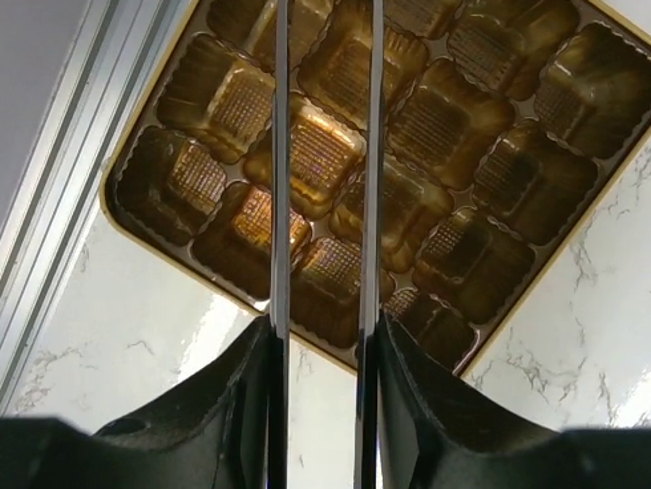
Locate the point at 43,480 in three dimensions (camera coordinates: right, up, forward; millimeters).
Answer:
(-18, -15, 33)

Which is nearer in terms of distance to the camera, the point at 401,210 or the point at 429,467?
the point at 429,467

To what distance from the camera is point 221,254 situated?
247 mm

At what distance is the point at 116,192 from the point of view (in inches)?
9.07

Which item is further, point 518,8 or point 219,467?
point 518,8

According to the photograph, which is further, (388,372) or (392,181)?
(392,181)

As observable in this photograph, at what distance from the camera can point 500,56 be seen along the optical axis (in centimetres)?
21.4

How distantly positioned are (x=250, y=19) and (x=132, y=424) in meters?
0.193

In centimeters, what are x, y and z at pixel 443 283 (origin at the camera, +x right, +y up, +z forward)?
(6.0, -2.0, 26.6)

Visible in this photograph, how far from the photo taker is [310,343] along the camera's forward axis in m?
0.231

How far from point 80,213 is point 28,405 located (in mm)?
122

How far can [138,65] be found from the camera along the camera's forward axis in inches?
11.90

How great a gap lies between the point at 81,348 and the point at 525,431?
28.7 centimetres

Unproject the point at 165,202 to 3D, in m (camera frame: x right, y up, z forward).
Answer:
(-0.078, 0.020, 0.256)

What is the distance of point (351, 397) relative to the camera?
0.297 metres

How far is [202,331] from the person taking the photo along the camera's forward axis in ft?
0.964

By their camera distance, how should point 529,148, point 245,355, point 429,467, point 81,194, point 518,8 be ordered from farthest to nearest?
1. point 81,194
2. point 529,148
3. point 518,8
4. point 245,355
5. point 429,467

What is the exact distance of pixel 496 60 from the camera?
8.43 inches

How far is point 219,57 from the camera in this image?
227 mm

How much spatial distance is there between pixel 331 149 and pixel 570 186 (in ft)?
0.366

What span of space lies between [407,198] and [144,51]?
0.173 m

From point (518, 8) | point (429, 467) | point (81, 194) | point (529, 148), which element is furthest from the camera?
point (81, 194)

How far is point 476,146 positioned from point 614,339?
137mm
